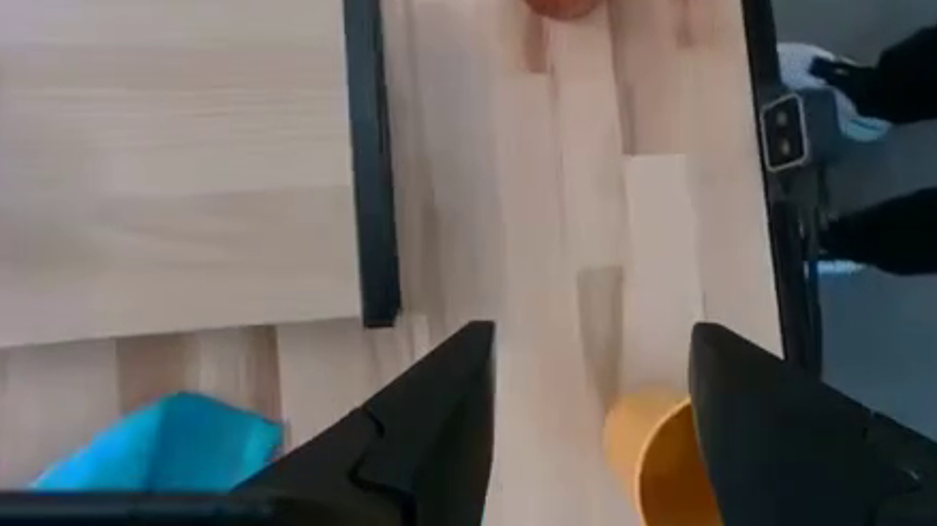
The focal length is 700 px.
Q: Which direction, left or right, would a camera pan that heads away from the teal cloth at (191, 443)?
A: Right.
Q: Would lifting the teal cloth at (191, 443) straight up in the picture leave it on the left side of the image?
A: Yes.
